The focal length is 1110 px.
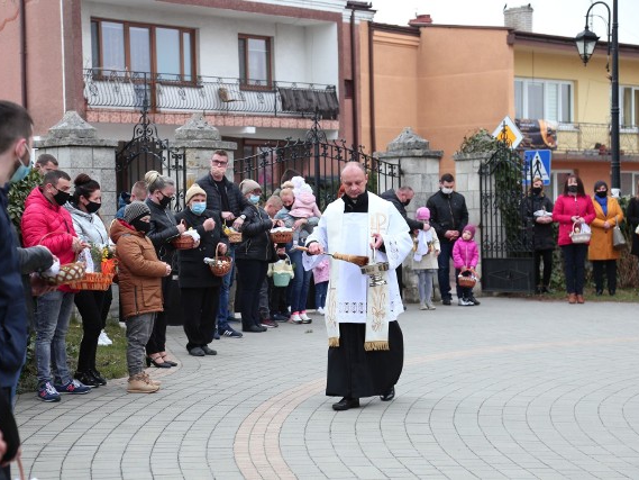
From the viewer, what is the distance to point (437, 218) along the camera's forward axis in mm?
18345

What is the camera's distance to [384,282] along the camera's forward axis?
9536 mm

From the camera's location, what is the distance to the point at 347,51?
3171 centimetres

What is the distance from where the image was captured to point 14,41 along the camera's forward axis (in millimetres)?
27576

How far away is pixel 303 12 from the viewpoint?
30622 millimetres

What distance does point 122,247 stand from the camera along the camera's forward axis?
10.1 metres

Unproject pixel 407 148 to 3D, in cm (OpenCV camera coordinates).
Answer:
(152, -157, 1925)

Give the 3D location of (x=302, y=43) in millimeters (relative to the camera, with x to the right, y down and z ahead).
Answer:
(-488, -5689, 32185)

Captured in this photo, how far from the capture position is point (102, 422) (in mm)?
8704

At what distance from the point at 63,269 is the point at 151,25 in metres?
22.2

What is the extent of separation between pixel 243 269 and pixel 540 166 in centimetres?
749

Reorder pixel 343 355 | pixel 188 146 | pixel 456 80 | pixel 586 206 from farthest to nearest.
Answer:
1. pixel 456 80
2. pixel 586 206
3. pixel 188 146
4. pixel 343 355

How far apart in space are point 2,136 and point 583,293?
634 inches

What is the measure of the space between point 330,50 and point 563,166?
10.8m

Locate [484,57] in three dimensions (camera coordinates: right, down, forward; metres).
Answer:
(4.99, -5.50, 33.64)

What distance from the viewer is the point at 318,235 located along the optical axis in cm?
980

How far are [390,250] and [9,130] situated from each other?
5.29 meters

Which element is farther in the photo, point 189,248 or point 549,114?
point 549,114

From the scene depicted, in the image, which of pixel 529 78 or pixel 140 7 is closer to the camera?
pixel 140 7

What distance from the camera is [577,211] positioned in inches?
730

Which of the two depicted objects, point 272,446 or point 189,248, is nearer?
point 272,446

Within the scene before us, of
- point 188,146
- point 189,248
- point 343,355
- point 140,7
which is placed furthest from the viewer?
point 140,7

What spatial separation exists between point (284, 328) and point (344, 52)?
696 inches
